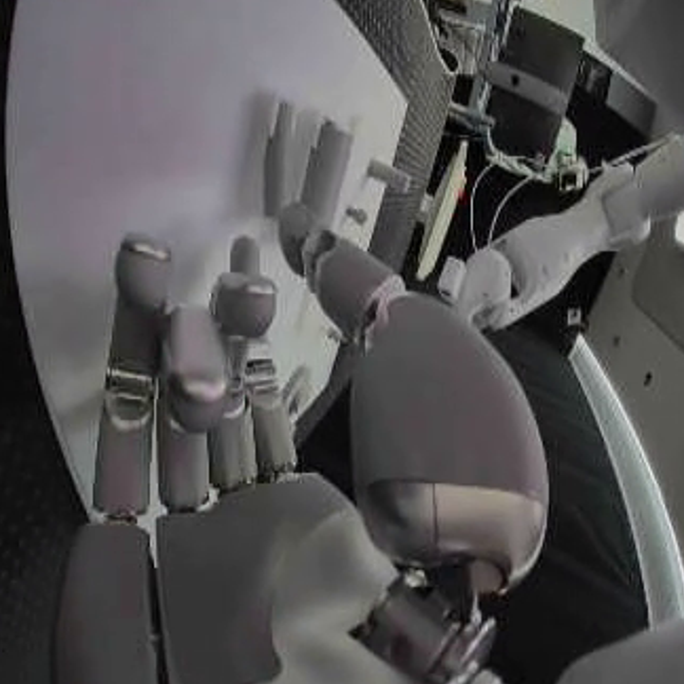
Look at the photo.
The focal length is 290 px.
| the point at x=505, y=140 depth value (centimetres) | 100.1 |
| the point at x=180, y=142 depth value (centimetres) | 9.3 |
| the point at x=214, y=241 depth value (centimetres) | 13.5 |
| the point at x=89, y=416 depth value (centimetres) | 9.9 |
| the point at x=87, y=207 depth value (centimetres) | 6.8 |
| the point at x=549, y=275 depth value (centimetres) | 39.7 |
